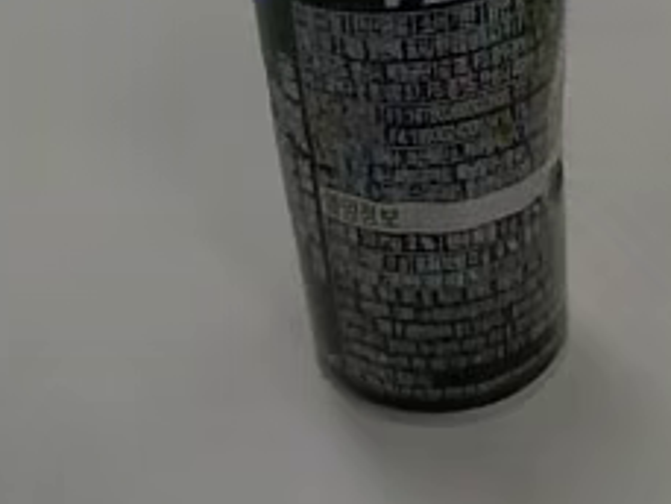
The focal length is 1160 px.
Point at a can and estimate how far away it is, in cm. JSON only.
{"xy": [411, 101], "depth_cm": 17.6}
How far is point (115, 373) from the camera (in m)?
0.233
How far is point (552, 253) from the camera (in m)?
0.211
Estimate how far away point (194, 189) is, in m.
0.285
